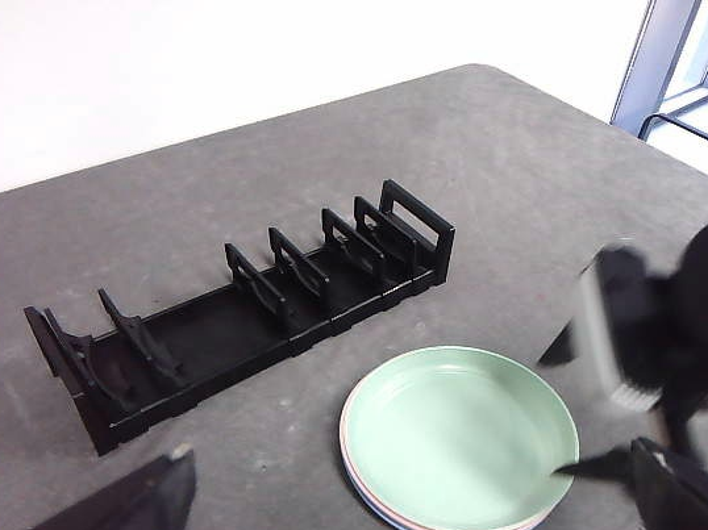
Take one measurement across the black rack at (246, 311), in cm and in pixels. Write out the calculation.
Actual size ~ 40.1 cm
Edge pixels: (63, 381), (420, 201)
Size in pixels = sqrt((420 - 63)**2 + (381 - 201)**2) = 400 px
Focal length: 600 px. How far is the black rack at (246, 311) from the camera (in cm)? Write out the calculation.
Distance from the camera = focal length * actual size / size in pixels = 600 * 40.1 / 400 = 60.1 cm
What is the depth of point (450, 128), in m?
1.004
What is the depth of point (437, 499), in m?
0.499
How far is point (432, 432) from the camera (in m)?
0.548
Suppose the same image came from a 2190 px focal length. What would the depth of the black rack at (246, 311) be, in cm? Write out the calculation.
Distance from the camera = focal length * actual size / size in pixels = 2190 * 40.1 / 400 = 219.5 cm
